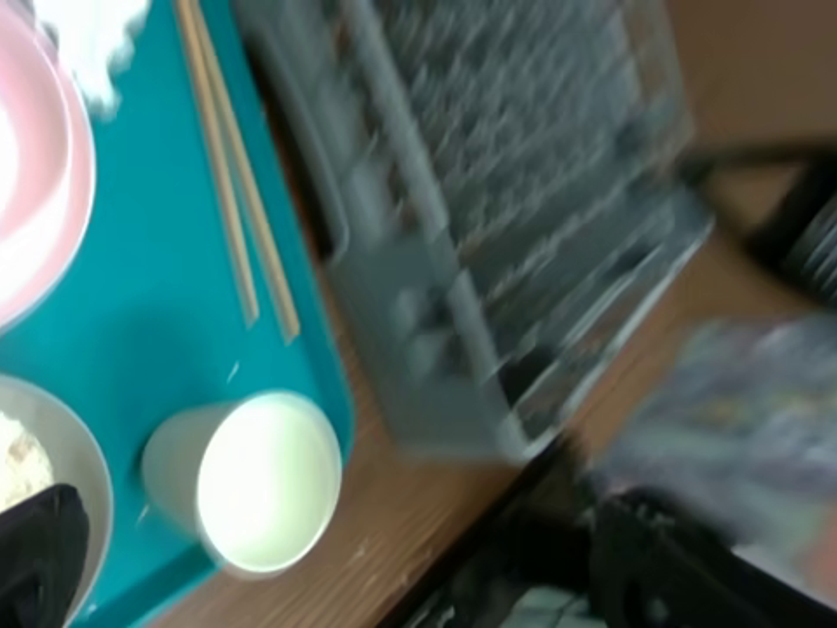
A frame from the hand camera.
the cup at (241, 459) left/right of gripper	Left.
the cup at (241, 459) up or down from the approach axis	Down.
